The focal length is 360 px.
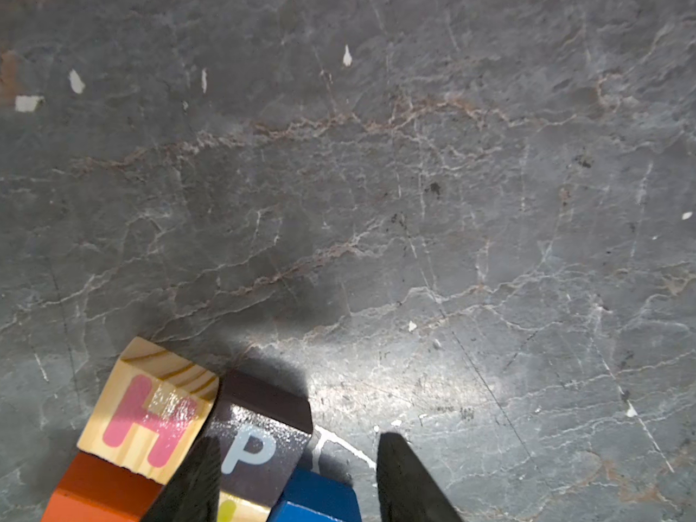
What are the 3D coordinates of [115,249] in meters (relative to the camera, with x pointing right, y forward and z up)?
(-0.068, 0.099, 0.003)

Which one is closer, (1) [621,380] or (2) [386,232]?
(2) [386,232]

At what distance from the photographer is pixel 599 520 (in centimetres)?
16.4

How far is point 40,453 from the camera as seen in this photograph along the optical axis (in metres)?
0.109

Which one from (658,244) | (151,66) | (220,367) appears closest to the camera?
(151,66)

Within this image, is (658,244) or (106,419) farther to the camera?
(658,244)

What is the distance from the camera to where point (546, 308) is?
0.436 ft

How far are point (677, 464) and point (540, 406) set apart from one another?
0.222 ft

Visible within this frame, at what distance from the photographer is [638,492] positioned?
163mm

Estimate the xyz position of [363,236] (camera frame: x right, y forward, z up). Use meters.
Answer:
(0.004, 0.113, 0.007)

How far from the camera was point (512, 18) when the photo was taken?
10.6cm

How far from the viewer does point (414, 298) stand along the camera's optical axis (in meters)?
0.122

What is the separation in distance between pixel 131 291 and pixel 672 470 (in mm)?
213

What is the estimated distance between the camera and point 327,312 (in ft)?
0.385

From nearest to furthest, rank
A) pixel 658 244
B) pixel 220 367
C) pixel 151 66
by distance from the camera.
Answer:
1. pixel 151 66
2. pixel 220 367
3. pixel 658 244

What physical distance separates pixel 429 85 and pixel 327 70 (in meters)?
0.029

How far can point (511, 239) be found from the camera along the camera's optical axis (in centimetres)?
12.4

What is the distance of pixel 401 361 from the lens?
0.127m

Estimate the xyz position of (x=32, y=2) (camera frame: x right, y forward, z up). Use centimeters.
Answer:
(-7.9, 8.0, 6.1)

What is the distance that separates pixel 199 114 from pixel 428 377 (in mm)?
108

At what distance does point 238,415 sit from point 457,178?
0.305ft

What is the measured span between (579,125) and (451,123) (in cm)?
4.0
